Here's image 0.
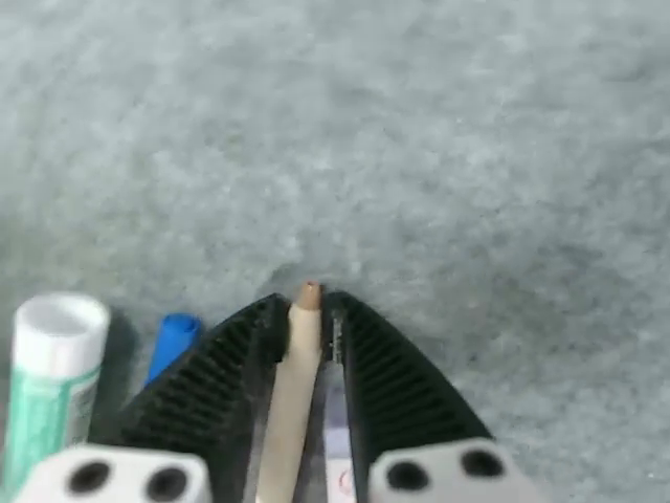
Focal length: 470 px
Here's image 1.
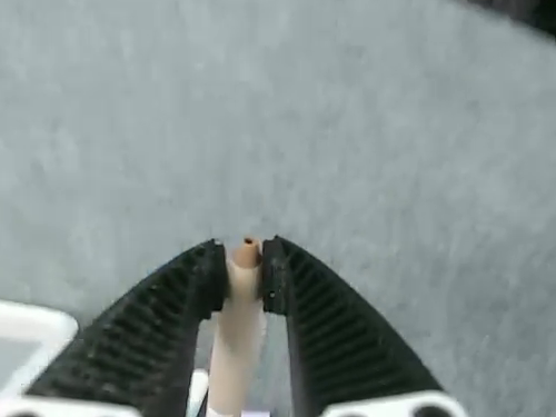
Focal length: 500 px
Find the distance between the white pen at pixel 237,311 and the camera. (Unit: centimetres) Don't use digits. Fourteen centimetres
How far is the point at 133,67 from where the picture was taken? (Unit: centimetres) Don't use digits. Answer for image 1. Thirty-two centimetres
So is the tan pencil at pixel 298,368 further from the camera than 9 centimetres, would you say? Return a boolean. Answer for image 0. True
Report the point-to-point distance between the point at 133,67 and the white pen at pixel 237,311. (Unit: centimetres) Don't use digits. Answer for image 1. Twenty-three centimetres
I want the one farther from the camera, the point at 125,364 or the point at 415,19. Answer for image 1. The point at 415,19
